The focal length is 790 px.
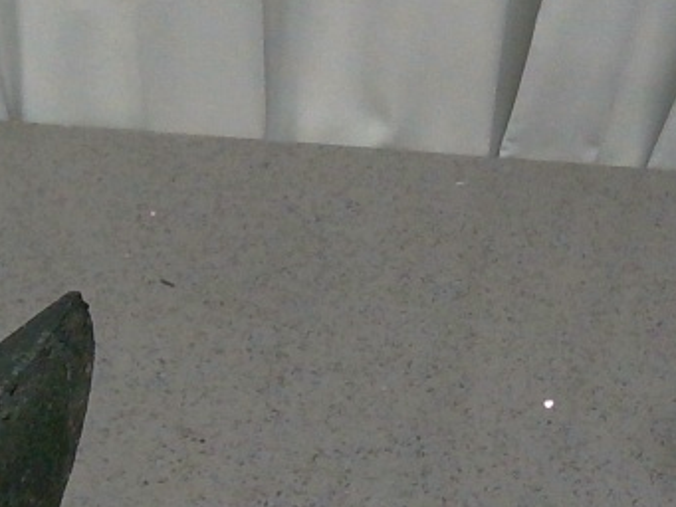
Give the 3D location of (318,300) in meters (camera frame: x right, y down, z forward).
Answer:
(-0.013, 0.029, 0.513)

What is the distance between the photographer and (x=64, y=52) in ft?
2.066

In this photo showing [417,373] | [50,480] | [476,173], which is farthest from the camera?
[476,173]

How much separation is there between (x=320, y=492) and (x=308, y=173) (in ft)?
0.940

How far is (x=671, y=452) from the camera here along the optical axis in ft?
1.431

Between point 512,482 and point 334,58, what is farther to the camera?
point 334,58

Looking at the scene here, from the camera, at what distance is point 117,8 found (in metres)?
0.600

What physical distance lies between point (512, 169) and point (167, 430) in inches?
14.12

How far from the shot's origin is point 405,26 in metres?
0.595

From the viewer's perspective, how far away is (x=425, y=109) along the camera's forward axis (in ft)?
2.097

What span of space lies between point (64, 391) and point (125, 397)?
14.51 inches

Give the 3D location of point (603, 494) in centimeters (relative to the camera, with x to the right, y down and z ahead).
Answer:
(13.6, 12.2, 41.5)

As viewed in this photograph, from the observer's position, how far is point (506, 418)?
447mm

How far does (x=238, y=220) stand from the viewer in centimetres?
57.4

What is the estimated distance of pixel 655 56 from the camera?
23.74 inches

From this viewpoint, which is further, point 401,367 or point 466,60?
point 466,60

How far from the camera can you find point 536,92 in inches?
24.25

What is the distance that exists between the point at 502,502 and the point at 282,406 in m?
0.126

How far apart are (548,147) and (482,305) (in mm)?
197

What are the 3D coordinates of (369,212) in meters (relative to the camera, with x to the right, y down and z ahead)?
(0.024, -0.031, 0.588)

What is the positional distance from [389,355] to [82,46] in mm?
359

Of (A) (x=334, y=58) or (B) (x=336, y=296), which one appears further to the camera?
(A) (x=334, y=58)

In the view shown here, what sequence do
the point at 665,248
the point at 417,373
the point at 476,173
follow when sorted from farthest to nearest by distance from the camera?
the point at 476,173
the point at 665,248
the point at 417,373
